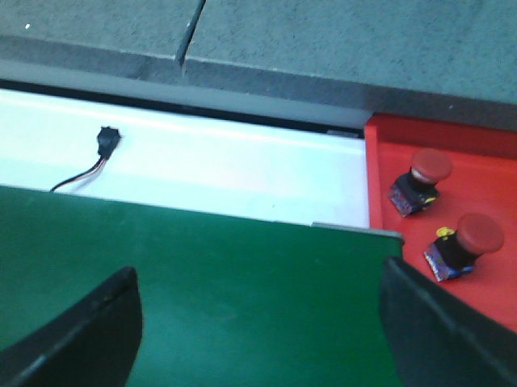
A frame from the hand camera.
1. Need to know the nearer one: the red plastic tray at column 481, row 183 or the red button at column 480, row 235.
the red button
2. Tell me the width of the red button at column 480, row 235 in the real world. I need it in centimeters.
3.7 cm
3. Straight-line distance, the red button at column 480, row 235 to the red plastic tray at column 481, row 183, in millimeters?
155 mm
